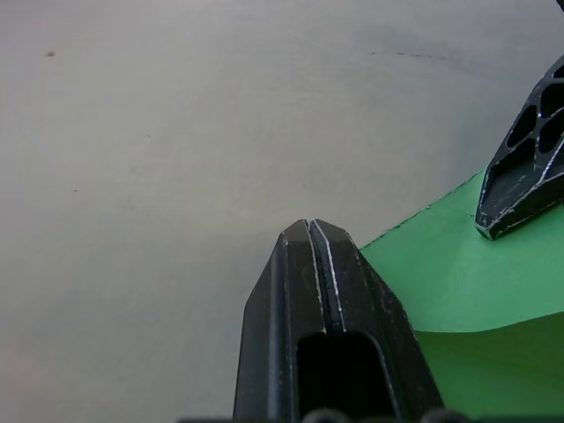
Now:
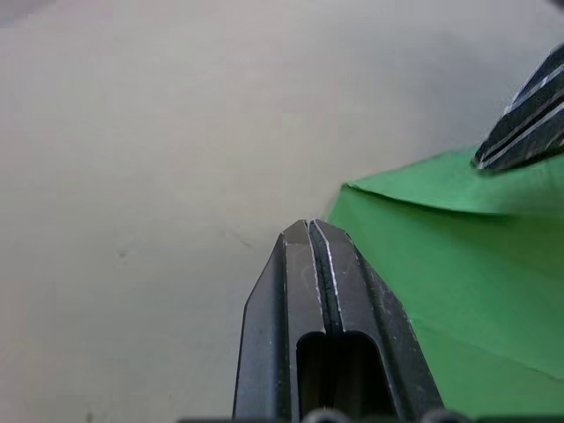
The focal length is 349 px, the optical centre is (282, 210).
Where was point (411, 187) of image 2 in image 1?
hidden
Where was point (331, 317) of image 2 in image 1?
on the gripper
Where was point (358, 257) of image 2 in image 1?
on the gripper
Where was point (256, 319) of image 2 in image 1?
on the gripper
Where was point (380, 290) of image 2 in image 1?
on the gripper
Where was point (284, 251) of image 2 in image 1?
on the gripper
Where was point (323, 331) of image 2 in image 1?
on the gripper
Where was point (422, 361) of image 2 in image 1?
on the gripper
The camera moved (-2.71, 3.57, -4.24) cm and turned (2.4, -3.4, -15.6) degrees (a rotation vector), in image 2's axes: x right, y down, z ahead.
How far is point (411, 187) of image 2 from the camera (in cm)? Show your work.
Match in image 1: hidden, so can't triangulate
Depth by eye ≈ 12.2 cm
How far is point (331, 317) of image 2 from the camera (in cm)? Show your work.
Match in image 1: it moves with the camera, so can't triangulate
Depth by eye ≈ 6.1 cm
